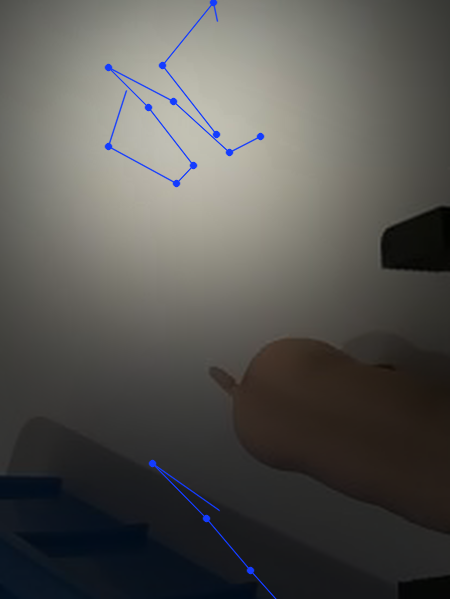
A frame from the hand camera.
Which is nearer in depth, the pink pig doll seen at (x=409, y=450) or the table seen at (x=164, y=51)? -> pink pig doll
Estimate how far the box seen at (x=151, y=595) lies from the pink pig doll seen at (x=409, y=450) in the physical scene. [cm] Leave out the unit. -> 7.9
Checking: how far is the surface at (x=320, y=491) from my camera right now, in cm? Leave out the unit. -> 22.6
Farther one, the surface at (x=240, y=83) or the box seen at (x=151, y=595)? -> surface at (x=240, y=83)
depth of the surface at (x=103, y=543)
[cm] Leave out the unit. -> 24.4
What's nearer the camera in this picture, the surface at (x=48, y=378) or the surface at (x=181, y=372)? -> surface at (x=181, y=372)
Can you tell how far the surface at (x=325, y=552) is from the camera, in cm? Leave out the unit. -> 22.1
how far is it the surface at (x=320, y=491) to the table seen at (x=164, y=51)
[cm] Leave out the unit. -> 16.0
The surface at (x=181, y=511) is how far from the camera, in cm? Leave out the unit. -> 25.8
